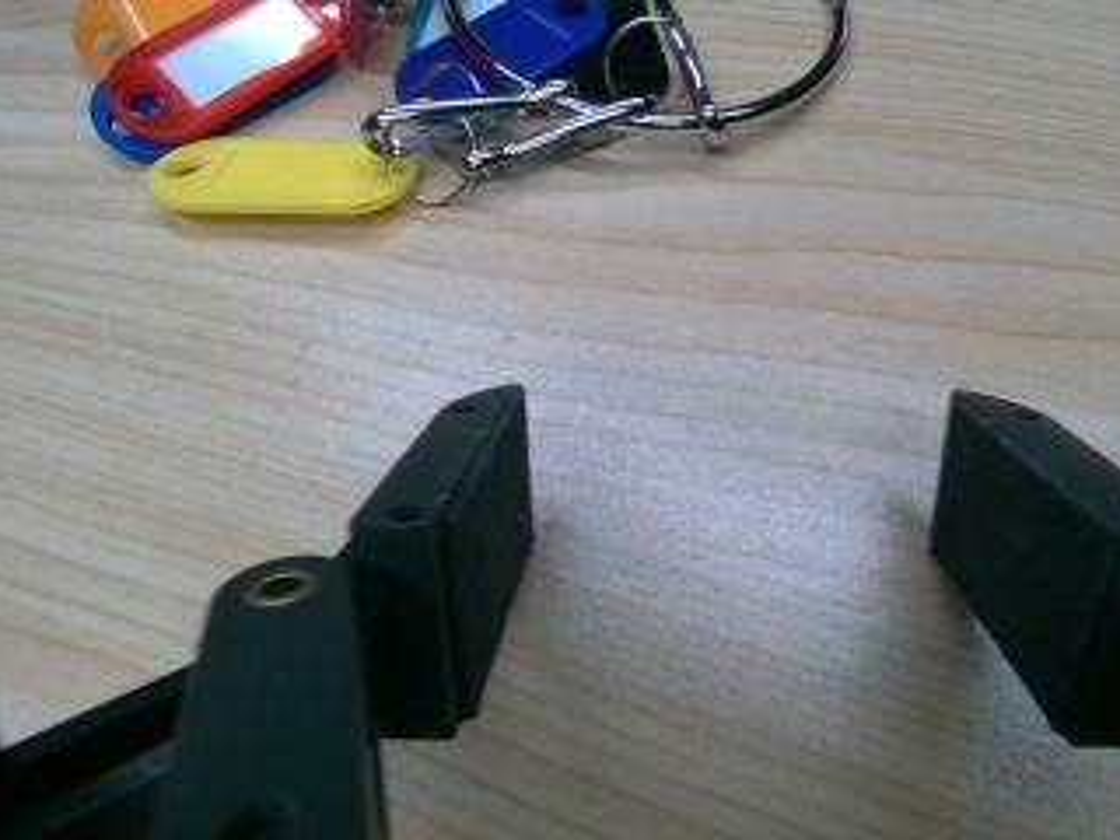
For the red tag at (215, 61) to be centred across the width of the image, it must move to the right.
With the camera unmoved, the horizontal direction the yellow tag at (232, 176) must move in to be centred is right.
